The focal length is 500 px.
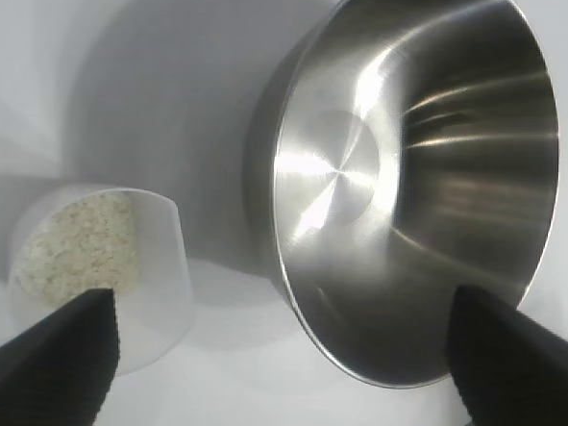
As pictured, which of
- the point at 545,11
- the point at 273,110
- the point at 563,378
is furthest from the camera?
the point at 545,11

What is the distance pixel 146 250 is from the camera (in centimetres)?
27.3

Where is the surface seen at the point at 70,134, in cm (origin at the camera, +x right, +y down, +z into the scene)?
(-10.7, -4.0, 25.1)

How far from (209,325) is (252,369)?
0.156 ft

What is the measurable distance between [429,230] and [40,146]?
0.832 ft

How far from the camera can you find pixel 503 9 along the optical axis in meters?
0.265

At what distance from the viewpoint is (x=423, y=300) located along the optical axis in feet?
1.085

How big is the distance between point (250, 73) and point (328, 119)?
6.3cm

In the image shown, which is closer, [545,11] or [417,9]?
[417,9]

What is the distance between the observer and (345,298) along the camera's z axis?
13.00 inches

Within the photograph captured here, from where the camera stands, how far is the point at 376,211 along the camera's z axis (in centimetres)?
36.0

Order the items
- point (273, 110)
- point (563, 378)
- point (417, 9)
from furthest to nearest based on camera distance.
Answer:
point (417, 9), point (273, 110), point (563, 378)

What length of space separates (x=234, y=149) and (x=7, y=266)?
0.136m

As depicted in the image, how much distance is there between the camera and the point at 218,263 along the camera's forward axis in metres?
0.307

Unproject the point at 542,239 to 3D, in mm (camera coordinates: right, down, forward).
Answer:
(160, 17, 308)

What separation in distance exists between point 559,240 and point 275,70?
35.6cm

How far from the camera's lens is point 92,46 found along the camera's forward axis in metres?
0.250

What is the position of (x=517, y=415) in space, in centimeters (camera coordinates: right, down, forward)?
(4.4, 3.8, 9.4)

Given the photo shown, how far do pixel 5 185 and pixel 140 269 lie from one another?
3.10 inches

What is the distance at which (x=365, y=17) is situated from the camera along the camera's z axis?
281 millimetres

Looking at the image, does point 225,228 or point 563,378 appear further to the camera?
point 225,228

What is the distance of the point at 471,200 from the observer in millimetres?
341

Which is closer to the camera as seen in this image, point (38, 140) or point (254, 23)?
point (38, 140)
